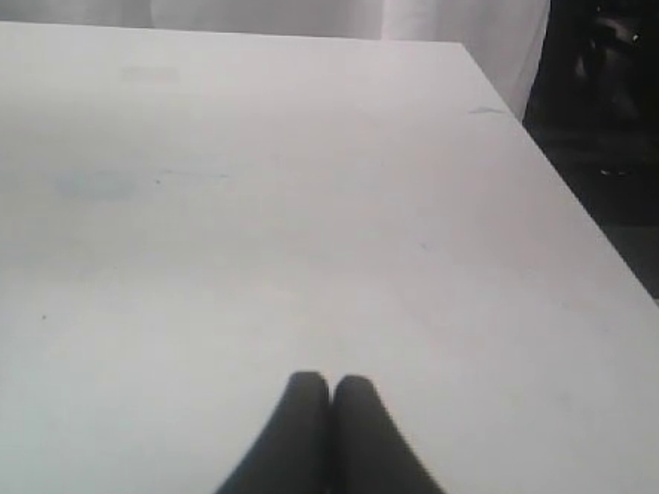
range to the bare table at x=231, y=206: 47 cm
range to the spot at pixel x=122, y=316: 37 cm
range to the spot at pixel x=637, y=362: 37 cm
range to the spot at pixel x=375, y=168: 52 cm
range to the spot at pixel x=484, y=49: 80 cm
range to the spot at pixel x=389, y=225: 46 cm
